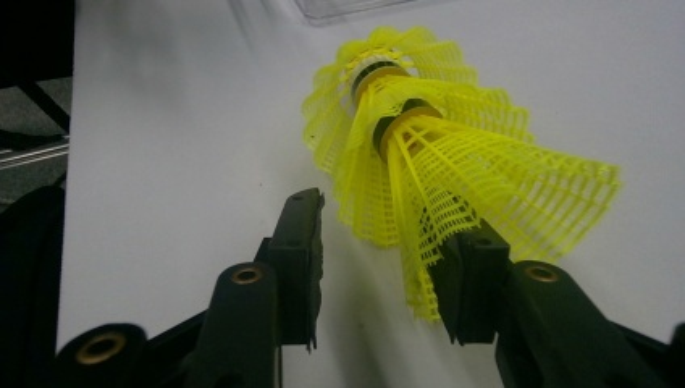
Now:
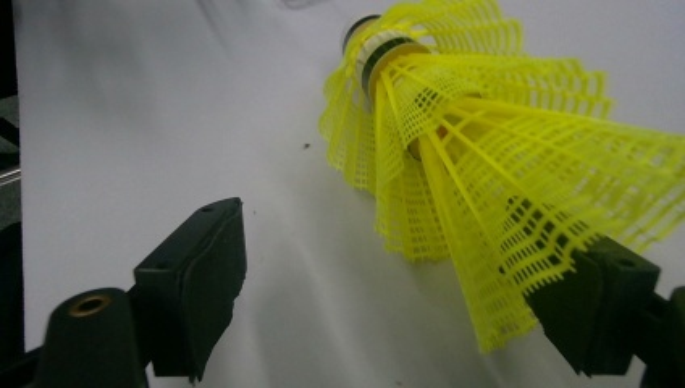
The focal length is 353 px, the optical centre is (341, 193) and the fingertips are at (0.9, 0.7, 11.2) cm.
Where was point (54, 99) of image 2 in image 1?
[102, 81]
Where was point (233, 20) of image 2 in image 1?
[262, 29]
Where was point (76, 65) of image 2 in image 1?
[124, 54]
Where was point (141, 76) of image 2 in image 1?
[176, 67]
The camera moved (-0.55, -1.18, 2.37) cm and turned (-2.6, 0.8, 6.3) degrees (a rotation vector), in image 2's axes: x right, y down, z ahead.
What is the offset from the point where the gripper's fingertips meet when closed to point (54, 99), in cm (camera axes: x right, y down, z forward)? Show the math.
In image 1: (102, 81)
Lens distortion: small
Without the rotation = (102, 81) rotated by (2.6, -0.8, -6.3) degrees = (79, 90)
Parallax in x = 79 − 54 = 25 px
Pixels from centre = 79 − 341 = -262 px
Depth = (focal length × move right − pixels from centre × move ahead) ÷ parallax = (353 × (-0.55) − (-262) × 2.37) ÷ 25 = (-194.15 − (-620.94)) ÷ 25 = 426.79 ÷ 25 = 17.1 cm
Right of the camera ≈ -14.1 cm
Down from the camera ≈ -4.6 cm
From the fingertips = (right, down, depth) − fingertips = (-14.1, -4.6, 17.1) − (0.9, 0.7, 11.2) = (-15.0, -5.3, 5.9) cm
Would closing now pinch that exact spot? no
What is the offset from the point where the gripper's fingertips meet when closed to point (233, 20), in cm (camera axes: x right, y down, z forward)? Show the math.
In image 1: (262, 29)
Lens distortion: small
Without the rotation = (262, 29) rotated by (2.6, -0.8, -6.3) degrees = (236, 19)
Parallax in x = 236 − 233 = 3 px, too small to triangulate
Depth ≈ 19.4 cm
Right of the camera = (x − centre x) × depth ÷ focal length = (233 − 341) × 19.4 ÷ 353 = -5.9 cm
Down from the camera = (y − centre y) × depth ÷ focal length = (20 − 193) × 19.4 ÷ 353 = -9.5 cm
From the fingertips = (right, down, depth) − fingertips = (-5.9, -9.5, 19.4) − (0.9, 0.7, 11.2) = (-6.8, -10.2, 8.2) cm
Would closing now pinch that exact spot? no
